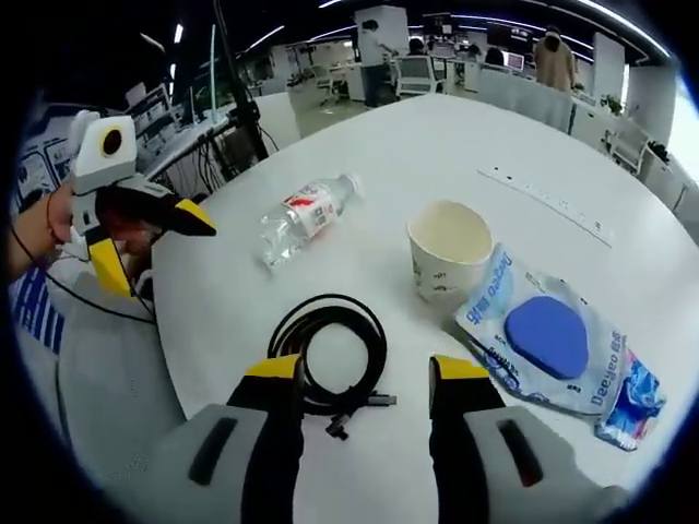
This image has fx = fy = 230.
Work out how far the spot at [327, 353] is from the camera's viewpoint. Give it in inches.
7.9 inches

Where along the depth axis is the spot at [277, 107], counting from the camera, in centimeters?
159.0 centimeters

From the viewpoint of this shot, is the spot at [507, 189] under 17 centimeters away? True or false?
false

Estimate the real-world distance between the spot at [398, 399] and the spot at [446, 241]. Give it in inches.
5.7 inches

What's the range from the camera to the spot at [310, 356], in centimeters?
20.0 centimeters

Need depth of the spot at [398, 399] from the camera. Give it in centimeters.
16.5 centimeters

